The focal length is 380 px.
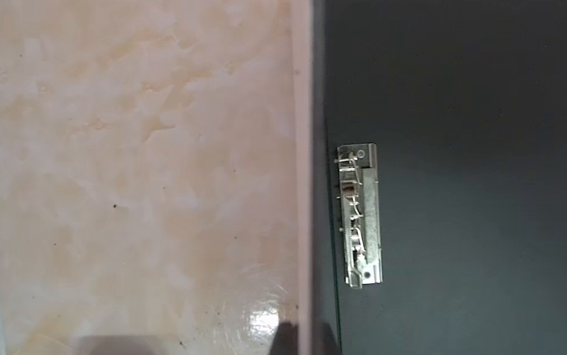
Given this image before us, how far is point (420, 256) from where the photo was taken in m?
0.295

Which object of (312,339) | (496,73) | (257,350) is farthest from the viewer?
(257,350)

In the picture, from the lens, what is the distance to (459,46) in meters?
0.261

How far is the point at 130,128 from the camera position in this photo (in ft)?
0.937

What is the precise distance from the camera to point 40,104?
0.933 ft

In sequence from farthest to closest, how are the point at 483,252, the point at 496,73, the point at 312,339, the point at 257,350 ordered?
the point at 257,350
the point at 483,252
the point at 496,73
the point at 312,339

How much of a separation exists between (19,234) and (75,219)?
4.5 cm

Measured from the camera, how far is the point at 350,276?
300mm

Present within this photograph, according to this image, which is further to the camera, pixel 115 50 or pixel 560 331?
pixel 560 331

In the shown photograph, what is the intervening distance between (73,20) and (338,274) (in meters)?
0.258

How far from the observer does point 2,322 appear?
32.4 centimetres

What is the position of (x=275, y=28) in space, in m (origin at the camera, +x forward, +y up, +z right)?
(0.265, 0.100, -0.006)

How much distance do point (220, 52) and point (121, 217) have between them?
13.7cm

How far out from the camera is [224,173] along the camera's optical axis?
0.950 ft

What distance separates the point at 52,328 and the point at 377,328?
0.251 meters

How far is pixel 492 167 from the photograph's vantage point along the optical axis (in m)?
0.278

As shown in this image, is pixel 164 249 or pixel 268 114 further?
pixel 164 249

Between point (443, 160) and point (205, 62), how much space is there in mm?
185

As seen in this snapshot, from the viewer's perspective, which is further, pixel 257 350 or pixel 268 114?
pixel 257 350

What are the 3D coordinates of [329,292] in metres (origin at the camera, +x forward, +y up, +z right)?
(0.302, -0.079, 0.035)

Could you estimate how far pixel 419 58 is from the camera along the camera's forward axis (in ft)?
0.866

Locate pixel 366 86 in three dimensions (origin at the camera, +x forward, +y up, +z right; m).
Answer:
(0.269, 0.062, 0.060)

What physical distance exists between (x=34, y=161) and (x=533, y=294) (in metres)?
0.387
